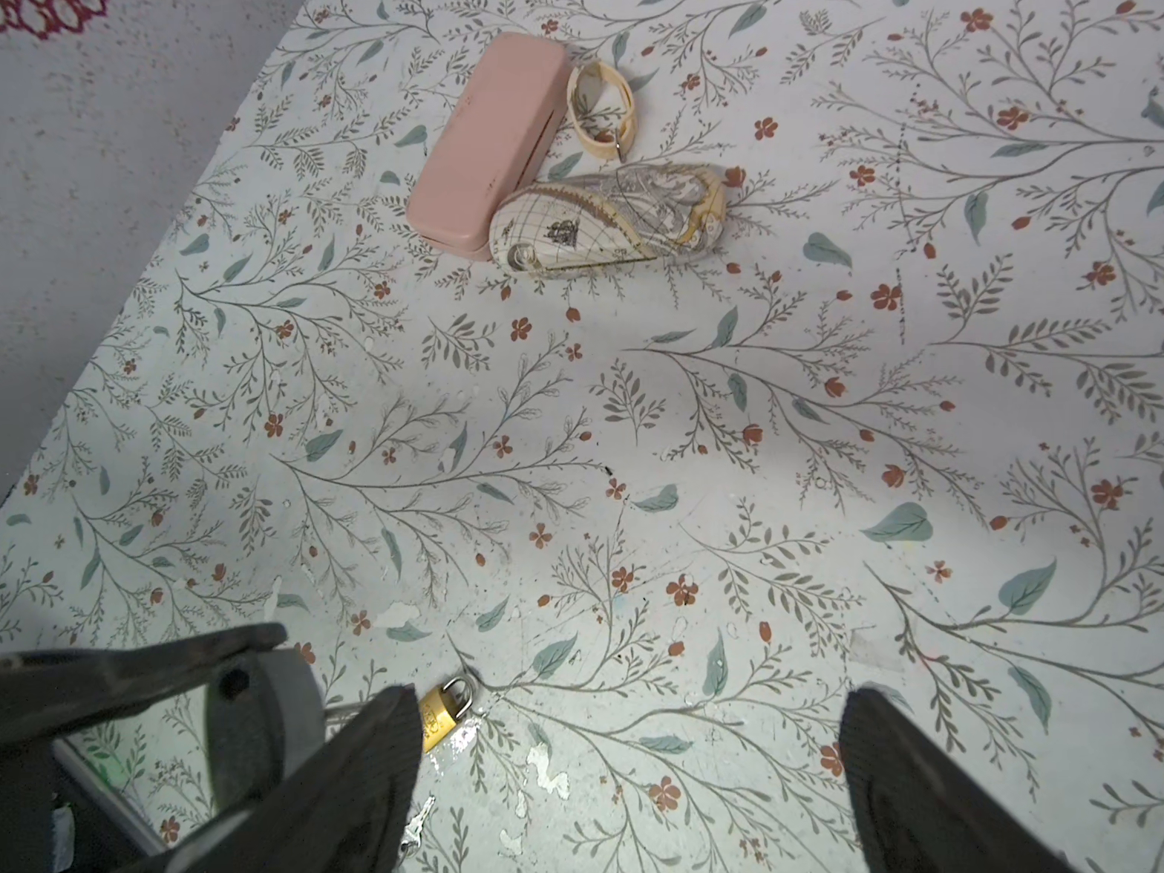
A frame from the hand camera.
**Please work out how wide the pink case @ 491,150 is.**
~7.4 centimeters

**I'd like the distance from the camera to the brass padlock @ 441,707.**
~28.7 centimeters

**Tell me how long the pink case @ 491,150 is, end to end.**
~16.6 centimeters

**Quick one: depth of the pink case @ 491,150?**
~35.5 centimeters

